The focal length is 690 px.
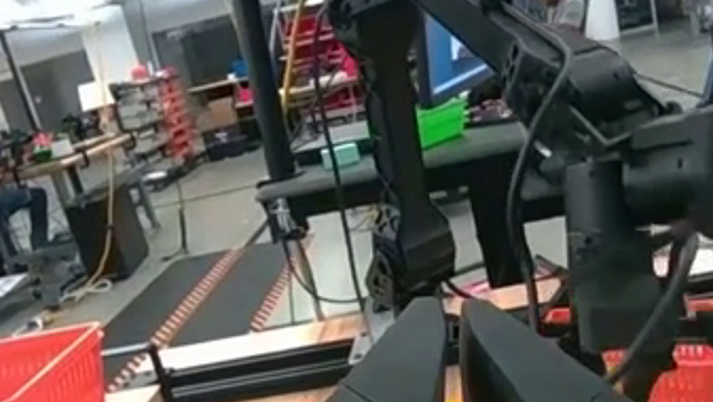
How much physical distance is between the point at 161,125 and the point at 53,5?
112.0 centimetres

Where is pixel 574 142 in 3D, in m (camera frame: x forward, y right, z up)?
(0.442, 0.143, 0.038)

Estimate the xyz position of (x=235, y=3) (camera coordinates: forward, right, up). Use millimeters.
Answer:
(1107, -191, 316)

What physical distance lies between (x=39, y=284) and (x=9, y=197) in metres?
0.545

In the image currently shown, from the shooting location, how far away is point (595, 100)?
434 millimetres

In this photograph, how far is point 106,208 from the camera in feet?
12.620

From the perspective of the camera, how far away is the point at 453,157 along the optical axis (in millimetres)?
1050

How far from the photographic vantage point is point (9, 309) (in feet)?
12.392

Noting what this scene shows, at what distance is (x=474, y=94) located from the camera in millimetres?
1293

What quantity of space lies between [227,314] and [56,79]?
9.283 feet

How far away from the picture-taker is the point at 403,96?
655 millimetres

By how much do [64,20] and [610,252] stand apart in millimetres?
5201

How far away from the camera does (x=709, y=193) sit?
38.4 cm

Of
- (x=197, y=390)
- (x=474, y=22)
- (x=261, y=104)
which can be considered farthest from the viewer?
(x=261, y=104)

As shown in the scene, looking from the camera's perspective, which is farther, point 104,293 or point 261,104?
point 104,293

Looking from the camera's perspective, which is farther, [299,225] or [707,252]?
[299,225]

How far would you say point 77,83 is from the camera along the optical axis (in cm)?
502.3

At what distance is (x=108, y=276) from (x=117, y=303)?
420mm

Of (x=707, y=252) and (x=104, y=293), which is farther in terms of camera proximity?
(x=104, y=293)

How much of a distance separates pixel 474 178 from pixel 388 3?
0.531m

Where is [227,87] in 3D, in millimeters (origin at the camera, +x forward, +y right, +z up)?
(5295, -979, 864)

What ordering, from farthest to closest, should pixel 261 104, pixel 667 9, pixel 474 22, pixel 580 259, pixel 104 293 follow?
pixel 667 9 > pixel 104 293 > pixel 261 104 > pixel 474 22 > pixel 580 259

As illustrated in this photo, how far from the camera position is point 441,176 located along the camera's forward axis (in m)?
1.061
